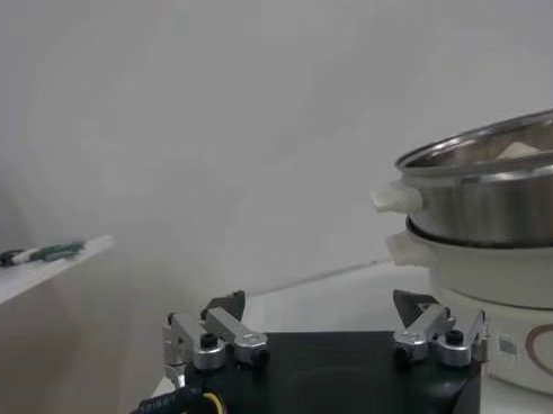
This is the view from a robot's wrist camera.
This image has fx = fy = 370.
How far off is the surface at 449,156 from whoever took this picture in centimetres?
47.7
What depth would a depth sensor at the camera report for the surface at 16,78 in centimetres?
74.3
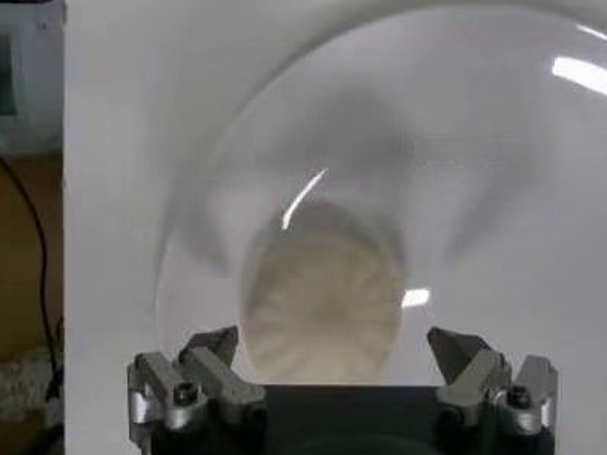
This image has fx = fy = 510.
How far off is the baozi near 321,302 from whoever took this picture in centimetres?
27.3
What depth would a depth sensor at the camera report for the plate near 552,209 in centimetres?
27.1
